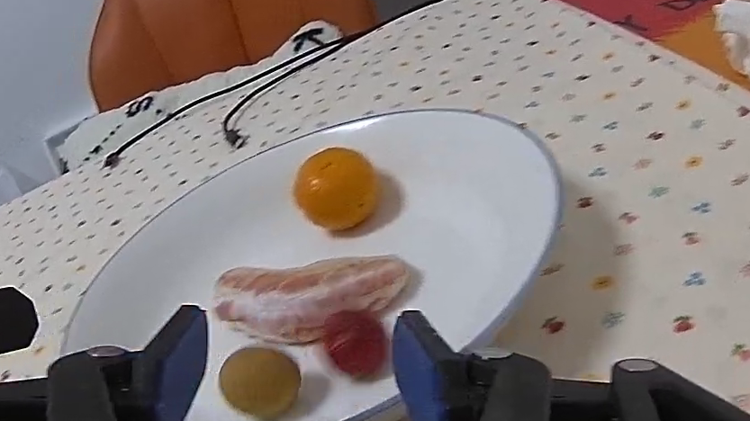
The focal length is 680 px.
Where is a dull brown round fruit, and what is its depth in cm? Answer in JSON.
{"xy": [260, 381], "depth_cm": 22.0}
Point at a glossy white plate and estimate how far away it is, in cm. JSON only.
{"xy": [470, 206], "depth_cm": 27.3}
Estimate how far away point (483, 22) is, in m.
0.519
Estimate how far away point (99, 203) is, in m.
0.506
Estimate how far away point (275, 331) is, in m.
0.248
